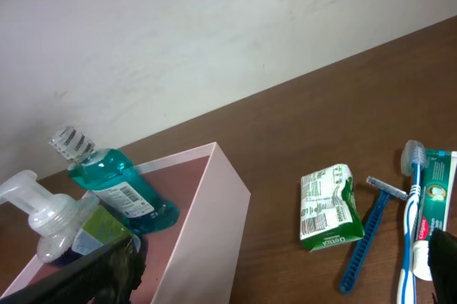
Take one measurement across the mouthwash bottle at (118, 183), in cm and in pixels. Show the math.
Real span ≈ 17.3 cm
Edge pixels: (57, 132), (169, 226)
Span in the image = √((169 − 57)² + (226 − 132)²) = 146 px
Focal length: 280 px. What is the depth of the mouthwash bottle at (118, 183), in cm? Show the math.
Depth = focal length × real span / span in the image = 280 × 17.3 / 146 = 33.2 cm
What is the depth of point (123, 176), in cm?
32.8
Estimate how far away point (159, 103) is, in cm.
64.9
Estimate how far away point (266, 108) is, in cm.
54.7
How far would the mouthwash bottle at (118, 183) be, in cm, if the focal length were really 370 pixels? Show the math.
Depth = focal length × real span / span in the image = 370 × 17.3 / 146 = 43.8 cm
